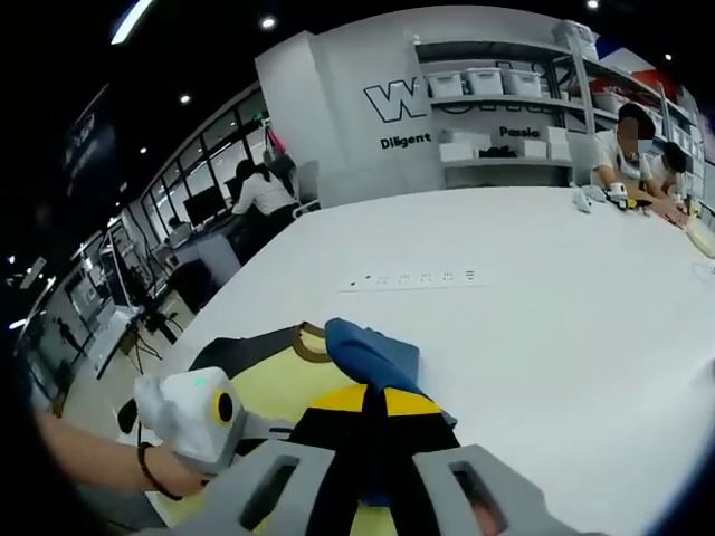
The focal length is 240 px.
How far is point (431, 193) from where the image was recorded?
86.7 centimetres

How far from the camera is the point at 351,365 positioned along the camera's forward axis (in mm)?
131

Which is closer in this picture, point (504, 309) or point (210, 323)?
point (504, 309)

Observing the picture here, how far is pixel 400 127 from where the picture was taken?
209.4cm

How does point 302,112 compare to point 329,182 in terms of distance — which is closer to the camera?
point 329,182

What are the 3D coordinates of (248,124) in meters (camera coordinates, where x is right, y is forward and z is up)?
(-1.894, 2.669, 2.390)

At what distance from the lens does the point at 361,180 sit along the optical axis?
104.5 centimetres

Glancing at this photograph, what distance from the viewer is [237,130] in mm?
2724

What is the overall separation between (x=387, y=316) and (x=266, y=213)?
1937 mm

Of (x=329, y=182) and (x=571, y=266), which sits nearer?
(x=571, y=266)

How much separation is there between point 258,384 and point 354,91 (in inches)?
106.11

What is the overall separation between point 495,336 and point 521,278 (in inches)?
5.72

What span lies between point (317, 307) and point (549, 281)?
0.430 m

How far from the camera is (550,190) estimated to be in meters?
0.676

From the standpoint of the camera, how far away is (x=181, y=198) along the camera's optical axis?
3.579 meters

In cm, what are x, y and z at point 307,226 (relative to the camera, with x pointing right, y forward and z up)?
(-25.4, 89.4, 21.3)

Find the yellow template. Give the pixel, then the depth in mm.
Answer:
[263,385], 304 mm

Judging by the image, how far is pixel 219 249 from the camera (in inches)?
73.04
